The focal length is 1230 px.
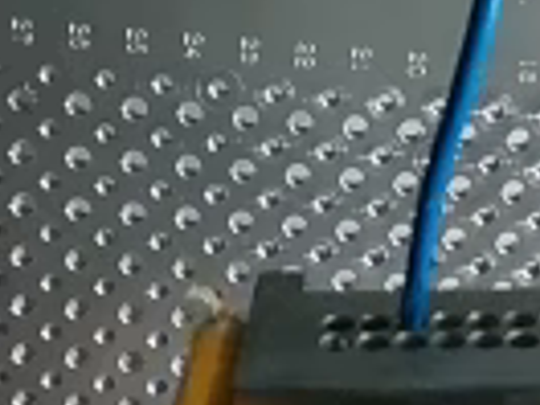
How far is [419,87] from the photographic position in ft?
1.44

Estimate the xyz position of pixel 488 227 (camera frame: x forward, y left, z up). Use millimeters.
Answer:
(452, -81, -9)

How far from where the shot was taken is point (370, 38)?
43.6cm

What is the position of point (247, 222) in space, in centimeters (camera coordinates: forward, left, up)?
(46.6, 0.8, -0.8)

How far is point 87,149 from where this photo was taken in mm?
461

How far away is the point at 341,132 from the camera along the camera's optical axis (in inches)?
17.64

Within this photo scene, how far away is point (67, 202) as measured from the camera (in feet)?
1.54

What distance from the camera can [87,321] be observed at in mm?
482

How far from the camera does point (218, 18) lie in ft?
1.44

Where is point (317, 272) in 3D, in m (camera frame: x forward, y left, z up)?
(0.467, -0.018, -0.026)

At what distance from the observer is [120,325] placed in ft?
1.58

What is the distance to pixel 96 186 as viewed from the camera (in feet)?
1.53
